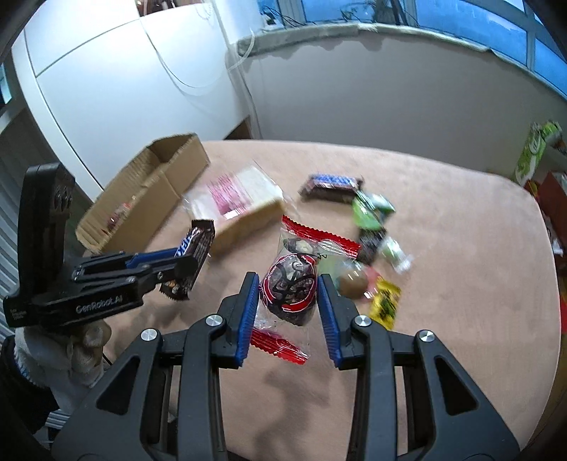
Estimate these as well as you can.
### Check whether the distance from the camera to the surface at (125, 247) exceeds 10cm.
yes

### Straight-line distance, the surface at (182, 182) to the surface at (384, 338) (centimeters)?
I get 34.1cm.

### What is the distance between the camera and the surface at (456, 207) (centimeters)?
I'd estimate 21.2cm.

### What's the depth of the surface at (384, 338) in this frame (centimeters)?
Depth: 6.4cm.

